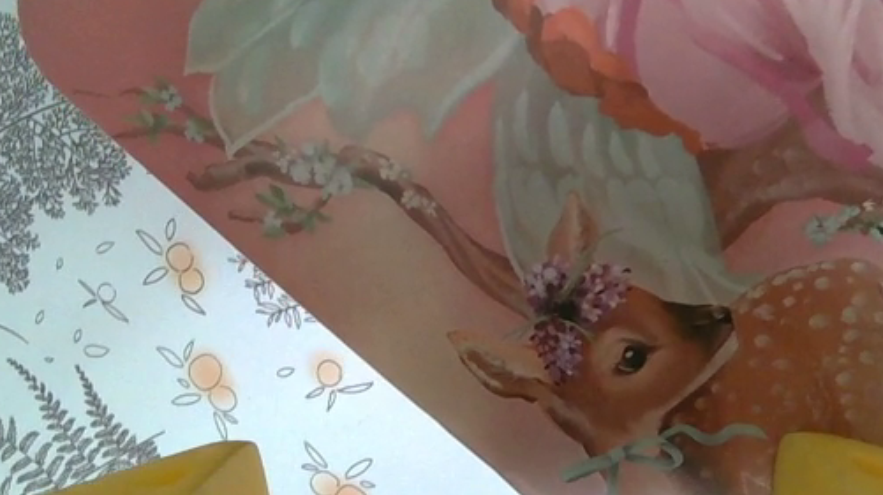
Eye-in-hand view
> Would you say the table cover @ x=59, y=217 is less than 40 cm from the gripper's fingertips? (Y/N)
Y
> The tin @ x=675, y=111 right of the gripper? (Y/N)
Y
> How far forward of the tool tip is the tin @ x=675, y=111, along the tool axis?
0.018 m
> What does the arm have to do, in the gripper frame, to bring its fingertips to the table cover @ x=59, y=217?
left 0.146 m, then down 0.024 m, then forward 0.127 m
